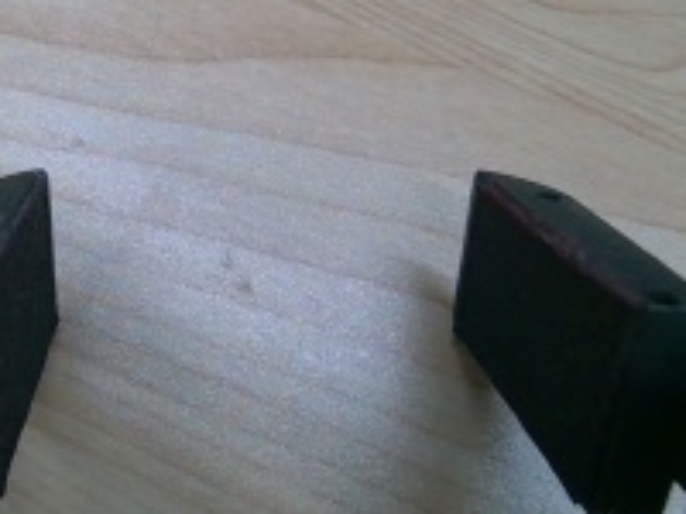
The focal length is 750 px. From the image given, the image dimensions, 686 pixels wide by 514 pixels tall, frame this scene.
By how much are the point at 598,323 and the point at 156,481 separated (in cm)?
6.0

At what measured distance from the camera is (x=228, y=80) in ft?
0.425

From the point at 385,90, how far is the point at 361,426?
0.059m

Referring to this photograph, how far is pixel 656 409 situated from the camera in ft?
0.247

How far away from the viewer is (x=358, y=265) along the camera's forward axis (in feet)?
0.394

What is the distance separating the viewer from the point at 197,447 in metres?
0.104

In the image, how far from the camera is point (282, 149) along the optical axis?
0.126 meters

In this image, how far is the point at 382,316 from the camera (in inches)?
4.63

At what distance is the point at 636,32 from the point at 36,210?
11.9 cm

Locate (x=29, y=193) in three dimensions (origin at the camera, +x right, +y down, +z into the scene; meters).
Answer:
(-0.037, -0.007, 0.082)

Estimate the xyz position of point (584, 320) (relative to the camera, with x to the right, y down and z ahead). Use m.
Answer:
(0.023, 0.006, 0.079)

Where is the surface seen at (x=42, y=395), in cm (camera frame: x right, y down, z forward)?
(-4.3, 2.0, 10.3)

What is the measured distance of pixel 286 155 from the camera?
12.6cm

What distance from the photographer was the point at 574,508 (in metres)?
0.112

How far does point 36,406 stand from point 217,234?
3.8cm

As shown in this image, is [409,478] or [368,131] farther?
[368,131]

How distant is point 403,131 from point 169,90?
0.041 meters

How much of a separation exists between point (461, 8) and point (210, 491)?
0.099 meters

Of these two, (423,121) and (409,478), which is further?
(423,121)

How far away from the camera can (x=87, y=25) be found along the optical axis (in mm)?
129

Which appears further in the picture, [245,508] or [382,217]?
[382,217]
